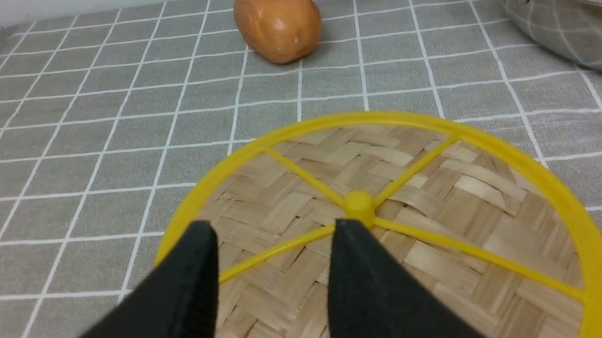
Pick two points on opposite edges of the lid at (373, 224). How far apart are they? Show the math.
True size ≈ 21.8 cm
Edge pixels: (168, 224), (596, 224)
Size in the image = 596 - 168 = 428 px
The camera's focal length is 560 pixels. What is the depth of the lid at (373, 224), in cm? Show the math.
Distance from the camera = focal length · true size / size in the image = 560 · 21.8 / 428 = 28.5 cm
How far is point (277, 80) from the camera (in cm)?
41.9
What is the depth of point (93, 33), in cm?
52.5
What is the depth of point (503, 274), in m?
0.253
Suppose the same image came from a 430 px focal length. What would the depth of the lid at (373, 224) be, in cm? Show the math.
Distance from the camera = focal length · true size / size in the image = 430 · 21.8 / 428 = 21.9 cm
